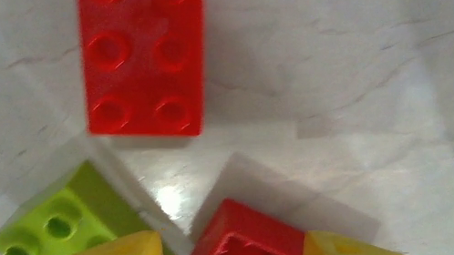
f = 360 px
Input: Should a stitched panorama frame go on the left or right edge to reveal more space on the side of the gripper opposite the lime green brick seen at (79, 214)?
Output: right
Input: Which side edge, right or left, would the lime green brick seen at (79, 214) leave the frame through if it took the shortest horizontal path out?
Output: left
